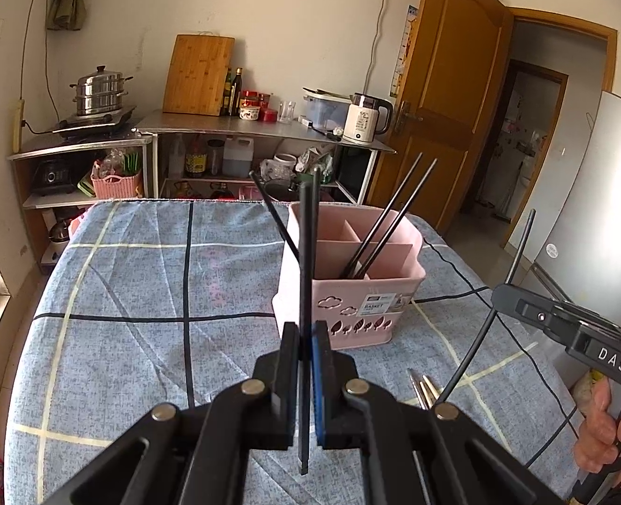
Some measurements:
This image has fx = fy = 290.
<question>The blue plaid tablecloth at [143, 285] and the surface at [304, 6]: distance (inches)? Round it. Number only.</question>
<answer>64</answer>
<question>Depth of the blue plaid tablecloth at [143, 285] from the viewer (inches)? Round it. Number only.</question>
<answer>13</answer>
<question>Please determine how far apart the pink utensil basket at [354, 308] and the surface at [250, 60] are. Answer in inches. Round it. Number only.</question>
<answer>59</answer>
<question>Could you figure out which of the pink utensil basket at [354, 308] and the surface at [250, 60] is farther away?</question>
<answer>surface at [250, 60]</answer>
